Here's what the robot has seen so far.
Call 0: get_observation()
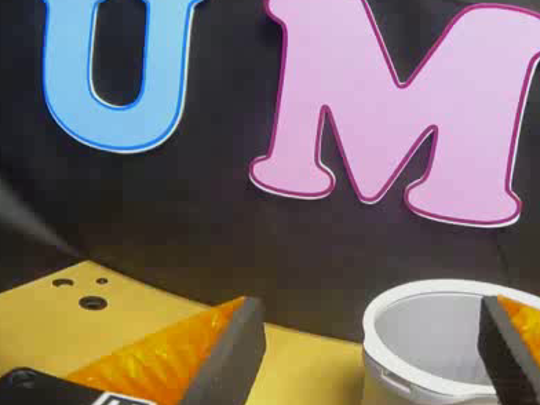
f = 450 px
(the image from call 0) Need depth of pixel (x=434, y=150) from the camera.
Approx. 18.1in.
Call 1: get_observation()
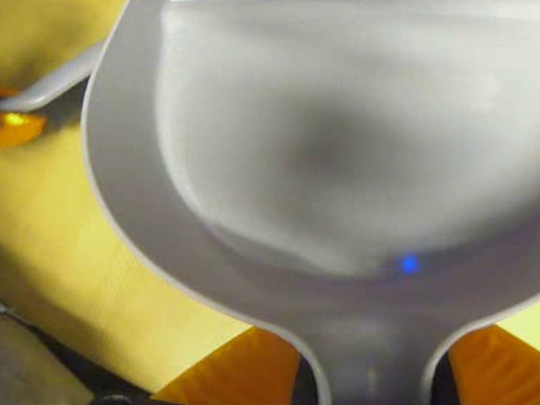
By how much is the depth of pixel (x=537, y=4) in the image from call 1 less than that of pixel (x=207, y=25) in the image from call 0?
14.1in.
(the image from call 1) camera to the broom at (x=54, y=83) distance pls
Approx. 14.9in.
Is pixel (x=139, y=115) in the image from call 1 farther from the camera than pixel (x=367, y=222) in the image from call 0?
No.
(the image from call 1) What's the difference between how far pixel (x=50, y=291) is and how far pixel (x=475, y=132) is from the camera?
Approx. 11.8in.
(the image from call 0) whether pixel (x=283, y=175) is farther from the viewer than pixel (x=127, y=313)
No.
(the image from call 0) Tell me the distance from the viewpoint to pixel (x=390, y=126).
Approx. 18.3in.
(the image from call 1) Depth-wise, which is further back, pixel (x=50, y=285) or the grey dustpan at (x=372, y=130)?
Pixel (x=50, y=285).
